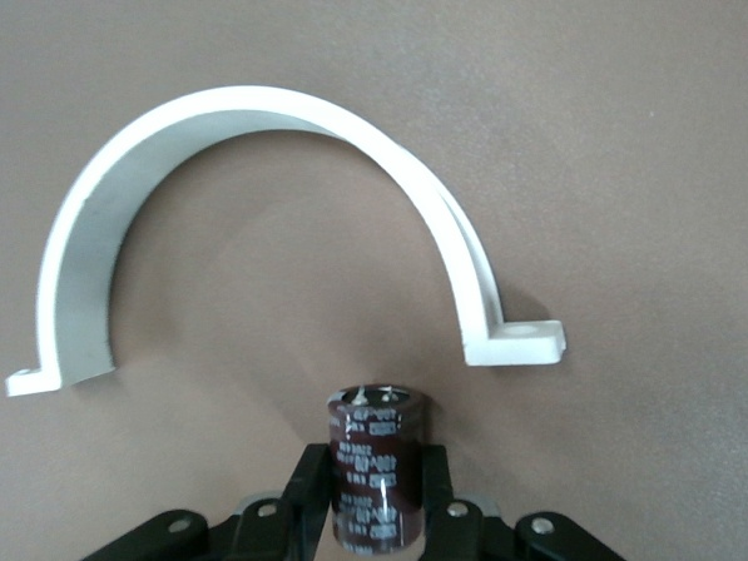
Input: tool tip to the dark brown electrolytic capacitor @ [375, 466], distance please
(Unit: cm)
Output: 2.3cm
